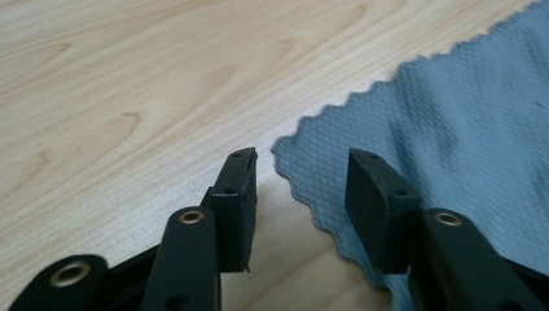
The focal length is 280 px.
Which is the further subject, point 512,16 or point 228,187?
point 512,16

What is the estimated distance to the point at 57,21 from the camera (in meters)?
0.159

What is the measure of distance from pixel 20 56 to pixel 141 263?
15.6cm

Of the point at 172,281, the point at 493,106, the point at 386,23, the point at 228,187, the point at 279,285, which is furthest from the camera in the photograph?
the point at 386,23

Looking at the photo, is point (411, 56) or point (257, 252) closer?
point (257, 252)

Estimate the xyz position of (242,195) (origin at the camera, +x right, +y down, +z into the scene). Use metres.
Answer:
(-0.008, 0.010, 0.075)

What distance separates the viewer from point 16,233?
0.365 ft

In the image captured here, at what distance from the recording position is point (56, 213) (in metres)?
0.114

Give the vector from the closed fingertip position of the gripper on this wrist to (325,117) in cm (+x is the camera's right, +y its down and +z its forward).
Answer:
(1.4, -2.5, 1.6)

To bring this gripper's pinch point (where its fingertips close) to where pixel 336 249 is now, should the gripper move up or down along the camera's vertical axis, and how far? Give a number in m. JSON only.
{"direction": "down", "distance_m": 0.028}

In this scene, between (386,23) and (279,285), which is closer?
(279,285)

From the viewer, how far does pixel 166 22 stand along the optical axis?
15.7 centimetres

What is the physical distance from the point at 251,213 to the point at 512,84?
0.141 meters

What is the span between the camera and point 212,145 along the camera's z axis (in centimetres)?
12.5

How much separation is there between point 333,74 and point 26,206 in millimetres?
148

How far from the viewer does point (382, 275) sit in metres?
0.102

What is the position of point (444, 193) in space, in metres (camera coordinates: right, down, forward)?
(0.069, 0.015, 0.114)

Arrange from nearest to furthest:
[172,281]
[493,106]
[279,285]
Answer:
[172,281]
[279,285]
[493,106]

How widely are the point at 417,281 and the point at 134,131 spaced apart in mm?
124

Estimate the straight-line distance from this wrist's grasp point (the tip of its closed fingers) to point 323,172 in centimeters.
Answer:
1.2

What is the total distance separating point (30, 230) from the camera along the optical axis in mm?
112

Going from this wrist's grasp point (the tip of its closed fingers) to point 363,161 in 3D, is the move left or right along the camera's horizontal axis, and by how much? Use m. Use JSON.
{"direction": "right", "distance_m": 0.018}

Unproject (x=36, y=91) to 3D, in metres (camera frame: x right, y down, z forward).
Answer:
(-0.119, -0.032, 0.140)

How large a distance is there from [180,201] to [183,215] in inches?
1.89

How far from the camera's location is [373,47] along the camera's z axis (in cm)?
14.6

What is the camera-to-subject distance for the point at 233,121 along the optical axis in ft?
0.426

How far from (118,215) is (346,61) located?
0.415ft
